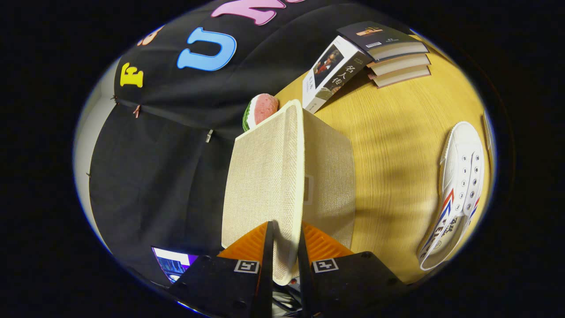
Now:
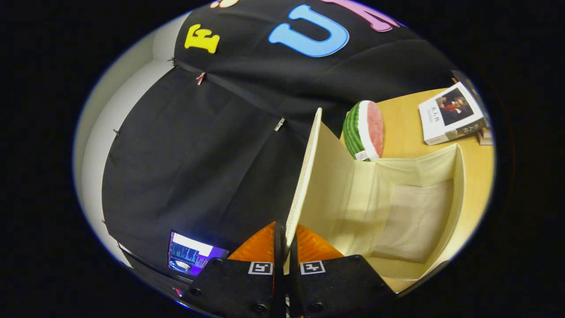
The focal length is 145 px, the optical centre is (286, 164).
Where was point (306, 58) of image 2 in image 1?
[209, 73]
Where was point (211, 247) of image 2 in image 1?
[187, 255]
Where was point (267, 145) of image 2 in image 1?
[202, 157]
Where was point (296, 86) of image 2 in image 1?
[210, 99]
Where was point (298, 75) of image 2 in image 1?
[208, 89]
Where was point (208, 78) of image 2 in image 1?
[142, 110]
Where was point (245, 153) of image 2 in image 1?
[185, 167]
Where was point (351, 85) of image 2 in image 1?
[253, 84]
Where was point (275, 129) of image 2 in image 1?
[206, 141]
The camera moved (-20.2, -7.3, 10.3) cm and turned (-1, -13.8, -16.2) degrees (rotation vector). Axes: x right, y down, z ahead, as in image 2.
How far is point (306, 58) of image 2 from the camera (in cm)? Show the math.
Same point in image 1: (209, 73)
Lens distortion: too large to triangulate
Estimated depth ~ 50.9 cm
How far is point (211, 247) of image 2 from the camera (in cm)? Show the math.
Same point in image 1: (187, 255)
Lens distortion: too large to triangulate
Estimated depth ~ 61.5 cm
